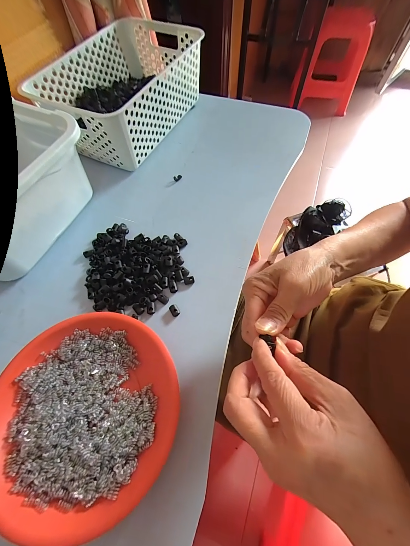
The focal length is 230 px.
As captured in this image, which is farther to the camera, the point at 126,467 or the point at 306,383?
the point at 126,467

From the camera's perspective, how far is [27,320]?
1.014 ft

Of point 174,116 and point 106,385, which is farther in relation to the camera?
point 174,116

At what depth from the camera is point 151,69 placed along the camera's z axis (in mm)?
522

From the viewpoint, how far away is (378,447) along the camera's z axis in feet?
0.475

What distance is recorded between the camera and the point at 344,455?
0.130 m

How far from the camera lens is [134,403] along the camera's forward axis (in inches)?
9.87

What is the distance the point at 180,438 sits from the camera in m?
0.250

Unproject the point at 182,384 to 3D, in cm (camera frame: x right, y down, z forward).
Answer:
(-2.7, 13.3, 27.7)

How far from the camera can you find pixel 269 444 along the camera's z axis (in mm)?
141

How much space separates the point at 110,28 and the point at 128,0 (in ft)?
0.203

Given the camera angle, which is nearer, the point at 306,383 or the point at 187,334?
the point at 306,383

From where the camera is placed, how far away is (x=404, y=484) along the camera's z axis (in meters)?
0.139

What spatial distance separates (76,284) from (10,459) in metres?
0.197

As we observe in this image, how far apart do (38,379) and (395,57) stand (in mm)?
2272

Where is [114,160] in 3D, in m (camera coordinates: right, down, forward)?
(-0.164, -0.205, 0.420)

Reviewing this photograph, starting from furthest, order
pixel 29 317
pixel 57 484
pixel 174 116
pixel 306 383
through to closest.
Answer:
1. pixel 174 116
2. pixel 29 317
3. pixel 57 484
4. pixel 306 383

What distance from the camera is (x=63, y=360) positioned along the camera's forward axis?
0.270 meters

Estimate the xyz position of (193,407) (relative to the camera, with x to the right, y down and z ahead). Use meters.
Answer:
(-0.014, 0.155, 0.266)

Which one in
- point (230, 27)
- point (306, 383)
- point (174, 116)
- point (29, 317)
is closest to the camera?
point (306, 383)

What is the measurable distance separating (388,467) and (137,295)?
0.915 ft

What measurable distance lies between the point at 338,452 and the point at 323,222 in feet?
2.515

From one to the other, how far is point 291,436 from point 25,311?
349 mm
